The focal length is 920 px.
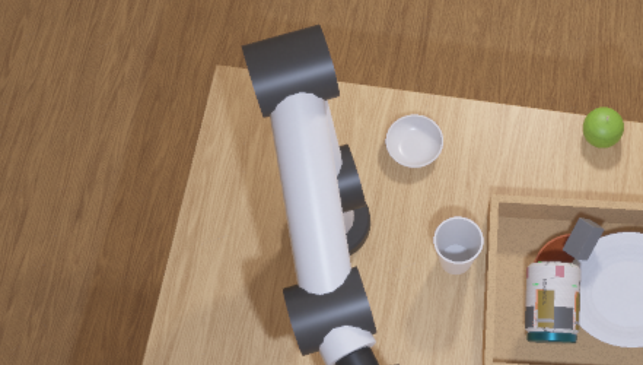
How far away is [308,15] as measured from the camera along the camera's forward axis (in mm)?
2496

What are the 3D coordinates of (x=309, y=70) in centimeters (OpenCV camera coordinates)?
(-1.4, -14.8, 124.9)

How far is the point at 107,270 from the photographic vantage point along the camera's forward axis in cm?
227.9

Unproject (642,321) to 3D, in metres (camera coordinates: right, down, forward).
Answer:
(0.517, 0.223, 1.435)

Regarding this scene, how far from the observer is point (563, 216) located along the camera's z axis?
1.57 metres

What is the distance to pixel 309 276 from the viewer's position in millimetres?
1280

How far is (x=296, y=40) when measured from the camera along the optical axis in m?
1.26

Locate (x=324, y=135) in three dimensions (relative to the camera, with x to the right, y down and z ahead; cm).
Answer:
(0.5, -6.5, 128.0)

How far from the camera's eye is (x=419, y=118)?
166.4 centimetres

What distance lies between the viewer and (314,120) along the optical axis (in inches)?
49.95

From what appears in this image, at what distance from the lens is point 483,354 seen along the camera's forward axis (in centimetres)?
148.2

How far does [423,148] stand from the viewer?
166.2 centimetres
